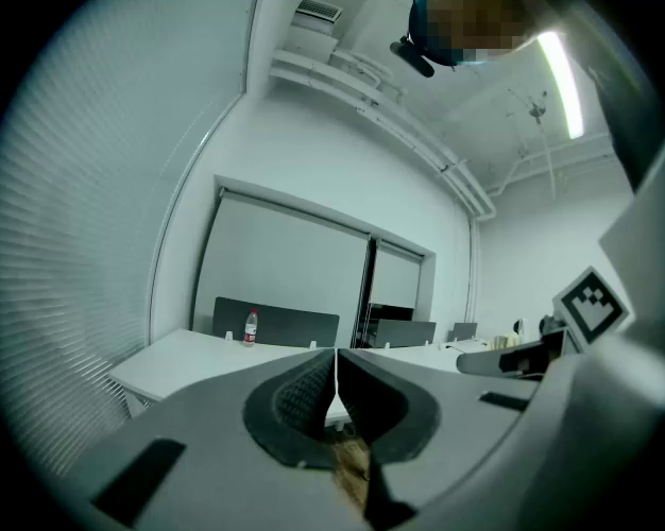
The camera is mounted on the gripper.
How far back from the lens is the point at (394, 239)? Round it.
1.5 metres
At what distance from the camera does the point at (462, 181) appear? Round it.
1.8 metres
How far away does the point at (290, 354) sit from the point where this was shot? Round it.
0.9 metres
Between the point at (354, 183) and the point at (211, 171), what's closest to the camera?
The point at (211, 171)
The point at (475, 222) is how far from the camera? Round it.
2.2 metres
